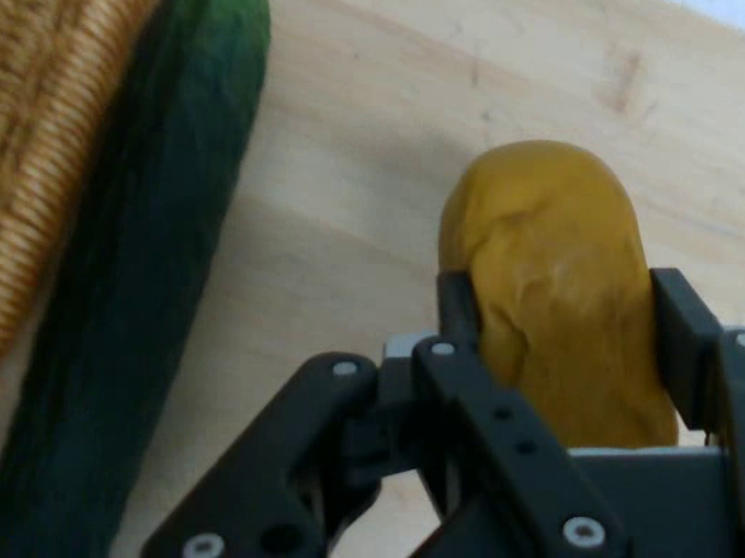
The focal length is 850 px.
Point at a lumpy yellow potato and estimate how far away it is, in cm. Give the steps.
Pixel: (563, 290)
Edges: (481, 314), (651, 283)
Apparent span = √((651 - 481)² + (314 - 283)²) = 173 px
Actual span ≈ 3.8 cm
Distance = focal length × actual span / apparent span = 850 × 3.8 / 173 = 18.7 cm
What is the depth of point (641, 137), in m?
0.290
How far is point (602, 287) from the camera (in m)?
0.179
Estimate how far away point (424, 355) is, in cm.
14.2
